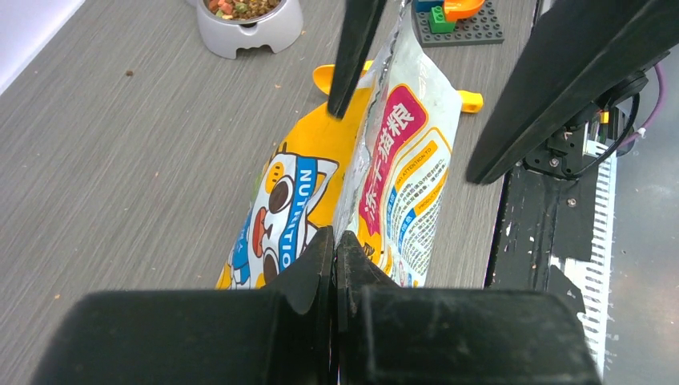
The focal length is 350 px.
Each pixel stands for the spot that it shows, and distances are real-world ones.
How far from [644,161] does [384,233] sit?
45.8 cm

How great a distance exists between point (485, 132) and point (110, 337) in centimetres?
11.9

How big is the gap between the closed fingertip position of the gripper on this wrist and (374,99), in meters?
0.075

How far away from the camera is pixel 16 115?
18.92 inches

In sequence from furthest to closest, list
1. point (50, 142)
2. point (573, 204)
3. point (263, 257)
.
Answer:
point (50, 142)
point (573, 204)
point (263, 257)

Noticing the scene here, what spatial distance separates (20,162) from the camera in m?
0.452

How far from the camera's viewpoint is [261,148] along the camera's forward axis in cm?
46.1

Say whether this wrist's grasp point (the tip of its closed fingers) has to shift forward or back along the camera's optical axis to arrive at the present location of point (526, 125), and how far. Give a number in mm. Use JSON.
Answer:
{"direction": "back", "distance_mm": 52}

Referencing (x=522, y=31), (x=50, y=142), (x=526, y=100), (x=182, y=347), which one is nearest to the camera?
(x=182, y=347)

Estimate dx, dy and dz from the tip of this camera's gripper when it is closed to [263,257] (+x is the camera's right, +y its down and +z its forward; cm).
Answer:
(-4.5, 2.3, 7.2)

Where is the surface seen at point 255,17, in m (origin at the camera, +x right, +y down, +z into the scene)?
(-0.123, -0.260, 0.508)

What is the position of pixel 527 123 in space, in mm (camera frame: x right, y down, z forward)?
(53, -20, 97)

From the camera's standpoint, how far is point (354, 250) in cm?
11.1

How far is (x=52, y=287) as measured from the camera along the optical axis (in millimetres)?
391

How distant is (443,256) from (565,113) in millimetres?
334

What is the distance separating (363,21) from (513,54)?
535 millimetres

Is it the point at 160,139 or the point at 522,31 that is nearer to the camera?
the point at 160,139

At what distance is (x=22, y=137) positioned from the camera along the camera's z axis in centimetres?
46.6

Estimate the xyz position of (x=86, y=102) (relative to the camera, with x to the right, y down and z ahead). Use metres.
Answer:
(-0.362, -0.130, 0.490)

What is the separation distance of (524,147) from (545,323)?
0.273 ft

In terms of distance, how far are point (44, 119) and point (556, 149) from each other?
27.35 inches

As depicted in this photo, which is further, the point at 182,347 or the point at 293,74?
the point at 293,74

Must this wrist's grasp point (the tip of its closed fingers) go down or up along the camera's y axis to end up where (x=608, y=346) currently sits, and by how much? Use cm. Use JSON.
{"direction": "down", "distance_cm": 14.6}

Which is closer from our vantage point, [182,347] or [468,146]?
[182,347]

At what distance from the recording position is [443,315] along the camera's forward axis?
0.032m

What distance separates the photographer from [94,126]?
47.4 cm

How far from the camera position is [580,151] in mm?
449
